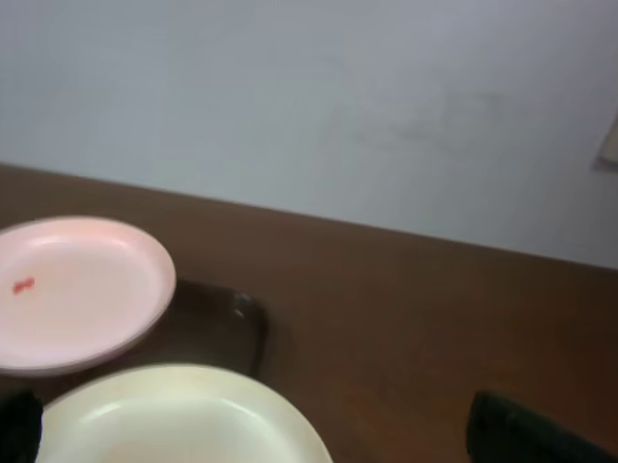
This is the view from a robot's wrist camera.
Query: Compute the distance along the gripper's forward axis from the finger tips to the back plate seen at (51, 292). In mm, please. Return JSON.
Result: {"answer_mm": 264}
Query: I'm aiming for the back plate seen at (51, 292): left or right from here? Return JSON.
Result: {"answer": "left"}
